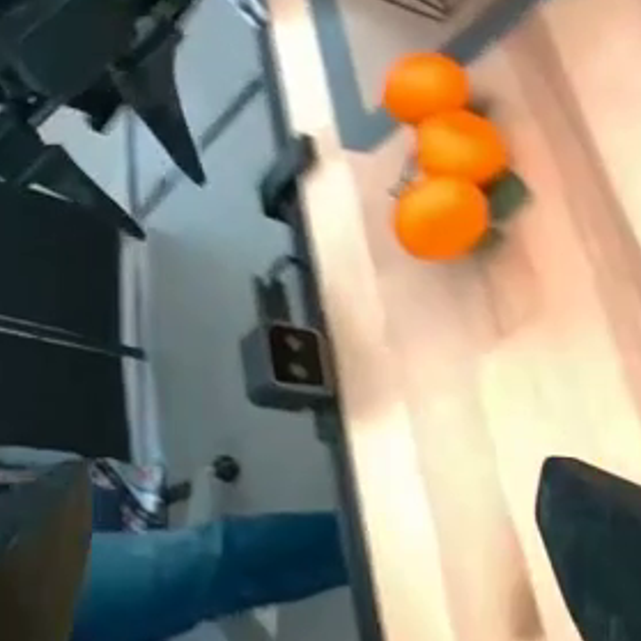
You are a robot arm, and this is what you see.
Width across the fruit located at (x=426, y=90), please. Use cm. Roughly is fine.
About 4 cm.

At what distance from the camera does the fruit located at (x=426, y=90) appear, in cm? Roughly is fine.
About 37 cm.

